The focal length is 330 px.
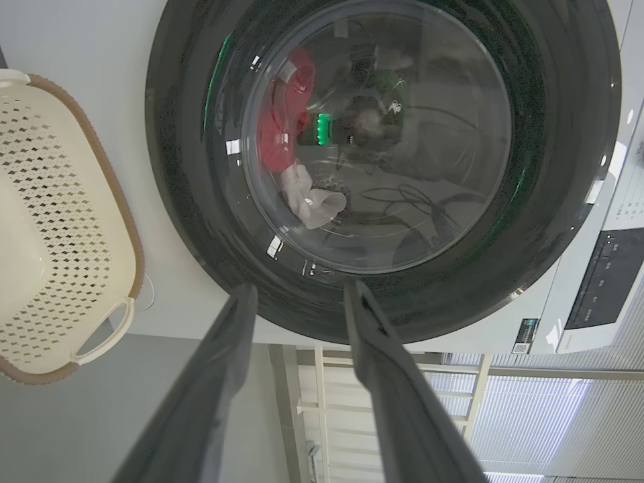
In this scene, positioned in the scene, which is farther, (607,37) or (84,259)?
(84,259)

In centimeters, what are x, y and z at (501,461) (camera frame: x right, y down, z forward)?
(89.9, 110.4, 166.1)

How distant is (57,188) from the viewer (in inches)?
14.95

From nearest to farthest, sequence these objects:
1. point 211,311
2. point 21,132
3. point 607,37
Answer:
point 607,37
point 21,132
point 211,311

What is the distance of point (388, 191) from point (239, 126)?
204 mm

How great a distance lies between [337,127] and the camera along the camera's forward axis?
0.422 m

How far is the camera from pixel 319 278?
38.9 cm

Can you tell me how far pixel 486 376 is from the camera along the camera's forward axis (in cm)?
142.4

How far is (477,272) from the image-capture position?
36.3cm

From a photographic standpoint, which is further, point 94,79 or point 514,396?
point 514,396

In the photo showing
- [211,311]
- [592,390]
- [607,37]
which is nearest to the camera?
[607,37]

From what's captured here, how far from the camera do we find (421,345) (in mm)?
453

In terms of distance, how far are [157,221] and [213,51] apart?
0.736ft

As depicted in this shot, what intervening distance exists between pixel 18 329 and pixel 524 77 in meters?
0.589

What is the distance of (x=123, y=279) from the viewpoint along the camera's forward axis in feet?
1.379

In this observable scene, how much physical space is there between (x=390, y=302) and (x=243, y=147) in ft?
0.806

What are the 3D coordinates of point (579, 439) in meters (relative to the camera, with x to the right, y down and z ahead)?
(1.218, 0.938, 1.552)

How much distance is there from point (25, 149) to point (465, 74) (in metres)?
0.488

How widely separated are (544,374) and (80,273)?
1721mm

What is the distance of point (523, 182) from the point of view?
1.074 ft

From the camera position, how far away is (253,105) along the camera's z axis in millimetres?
354

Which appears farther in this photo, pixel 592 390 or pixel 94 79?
pixel 592 390

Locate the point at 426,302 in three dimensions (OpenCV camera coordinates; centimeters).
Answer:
(11.9, 6.9, 37.9)
